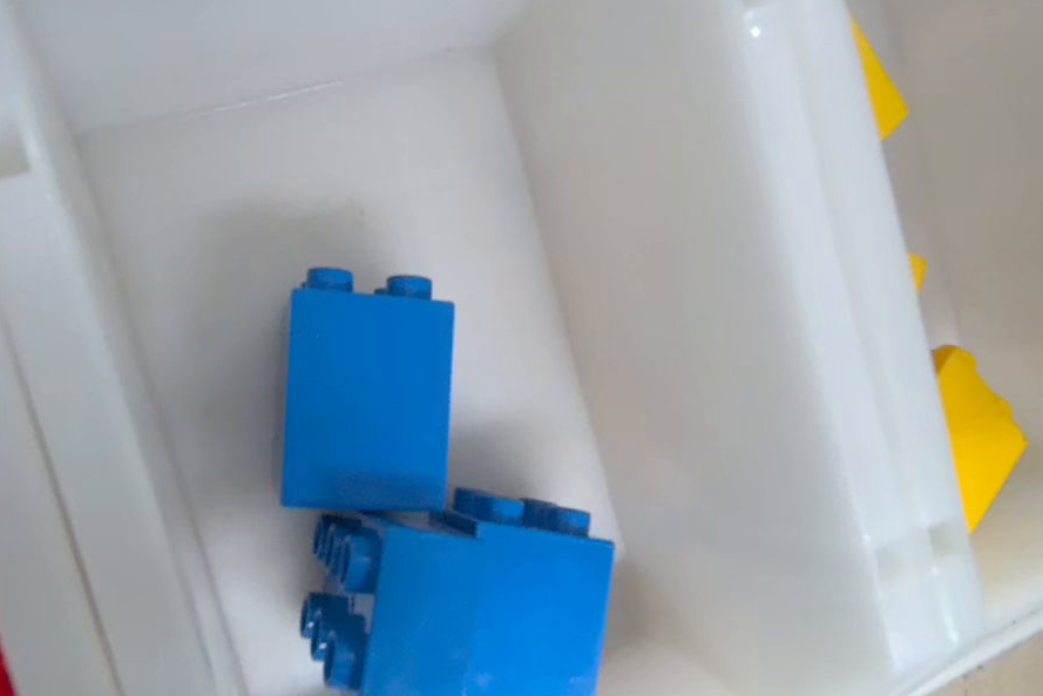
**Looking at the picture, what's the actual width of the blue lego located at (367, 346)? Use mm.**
Roughly 31 mm.

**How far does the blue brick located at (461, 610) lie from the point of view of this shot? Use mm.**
Roughly 138 mm.

